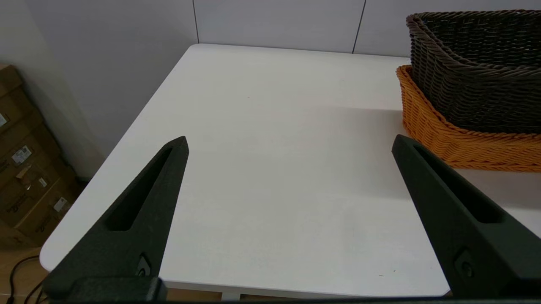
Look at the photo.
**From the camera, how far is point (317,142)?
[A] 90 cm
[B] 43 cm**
[B]

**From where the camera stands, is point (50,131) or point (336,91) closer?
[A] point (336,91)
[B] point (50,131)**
[A]

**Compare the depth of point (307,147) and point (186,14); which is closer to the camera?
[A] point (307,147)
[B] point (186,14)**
[A]

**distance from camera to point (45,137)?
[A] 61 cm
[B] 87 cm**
[B]

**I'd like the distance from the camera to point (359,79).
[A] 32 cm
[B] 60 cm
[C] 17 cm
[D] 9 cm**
[B]

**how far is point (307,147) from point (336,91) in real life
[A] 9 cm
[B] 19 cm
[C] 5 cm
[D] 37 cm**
[B]

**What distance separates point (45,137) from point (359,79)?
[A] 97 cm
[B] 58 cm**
[A]

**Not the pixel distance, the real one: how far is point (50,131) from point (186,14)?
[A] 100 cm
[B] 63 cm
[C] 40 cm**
[B]

